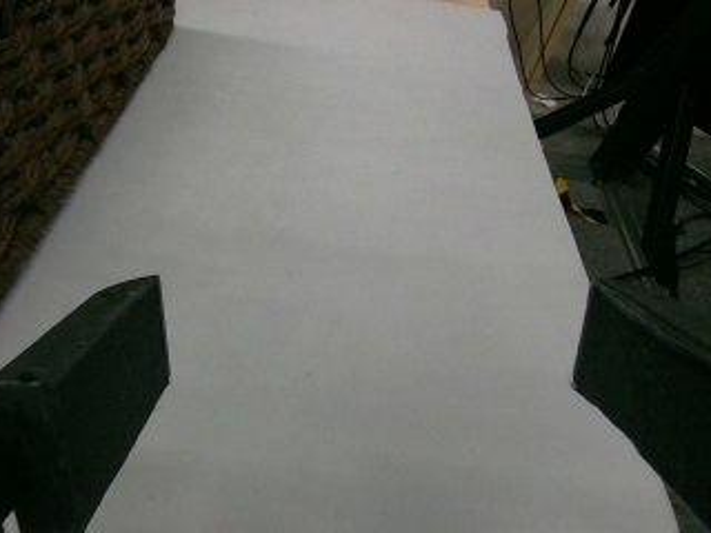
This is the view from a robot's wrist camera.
pixel (694, 229) z-depth = 1.353 meters
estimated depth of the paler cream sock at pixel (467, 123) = can't see any paler cream sock
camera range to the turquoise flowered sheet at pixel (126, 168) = turquoise flowered sheet not found
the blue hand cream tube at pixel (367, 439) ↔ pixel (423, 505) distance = not in frame
Euclidean the sheet at pixel (336, 223)–pixel (65, 96) = 0.116 meters
